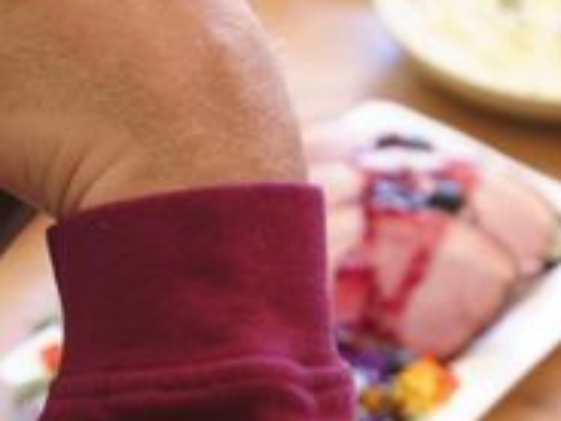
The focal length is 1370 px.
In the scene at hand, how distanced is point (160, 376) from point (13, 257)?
1.75 ft

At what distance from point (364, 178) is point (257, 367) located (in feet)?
1.76

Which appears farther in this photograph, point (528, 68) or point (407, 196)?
point (528, 68)

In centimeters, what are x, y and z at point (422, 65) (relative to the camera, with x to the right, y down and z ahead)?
(11, -11, 109)

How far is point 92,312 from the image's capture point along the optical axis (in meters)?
0.43

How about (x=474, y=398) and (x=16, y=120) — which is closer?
(x=16, y=120)

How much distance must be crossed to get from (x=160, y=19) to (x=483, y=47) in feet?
2.29

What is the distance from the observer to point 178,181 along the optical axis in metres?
0.44

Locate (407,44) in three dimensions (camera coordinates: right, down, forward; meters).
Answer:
(0.10, -0.13, 1.10)

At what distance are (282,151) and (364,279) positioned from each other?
42 cm

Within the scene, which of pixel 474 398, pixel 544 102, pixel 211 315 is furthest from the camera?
pixel 544 102

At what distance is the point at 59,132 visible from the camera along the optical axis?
45 cm

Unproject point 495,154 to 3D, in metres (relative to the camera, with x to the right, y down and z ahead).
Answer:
(0.15, -0.04, 1.03)

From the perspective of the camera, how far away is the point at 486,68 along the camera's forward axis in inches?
43.8

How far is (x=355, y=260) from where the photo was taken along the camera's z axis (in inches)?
34.8

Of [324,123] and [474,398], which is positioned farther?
[324,123]

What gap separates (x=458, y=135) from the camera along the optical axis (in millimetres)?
1049

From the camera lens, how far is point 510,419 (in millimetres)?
862

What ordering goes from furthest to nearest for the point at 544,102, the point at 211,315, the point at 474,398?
1. the point at 544,102
2. the point at 474,398
3. the point at 211,315

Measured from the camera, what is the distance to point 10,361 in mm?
816

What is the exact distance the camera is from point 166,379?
42 centimetres

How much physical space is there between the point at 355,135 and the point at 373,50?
18cm

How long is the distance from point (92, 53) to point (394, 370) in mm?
438
